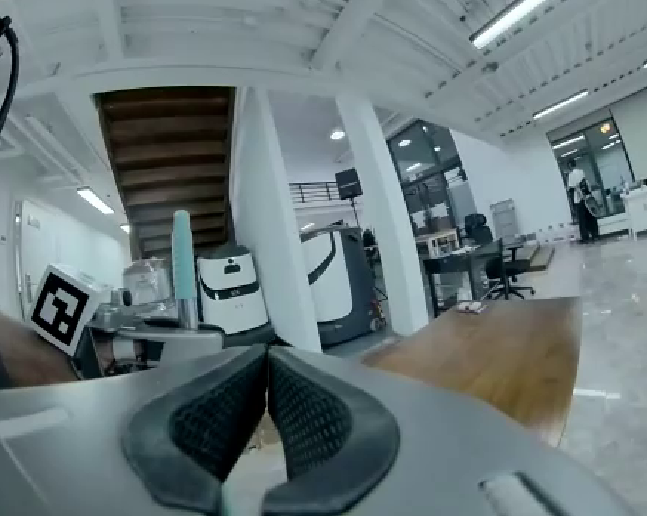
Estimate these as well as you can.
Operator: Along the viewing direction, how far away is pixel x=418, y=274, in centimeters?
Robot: 191.4
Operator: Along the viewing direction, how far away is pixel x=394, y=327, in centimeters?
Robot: 202.1
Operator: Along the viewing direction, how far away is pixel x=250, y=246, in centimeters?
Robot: 235.9
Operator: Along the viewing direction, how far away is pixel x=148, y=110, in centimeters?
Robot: 127.7
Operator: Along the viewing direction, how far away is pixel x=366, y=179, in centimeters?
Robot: 193.8
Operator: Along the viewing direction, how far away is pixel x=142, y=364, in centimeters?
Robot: 16.0
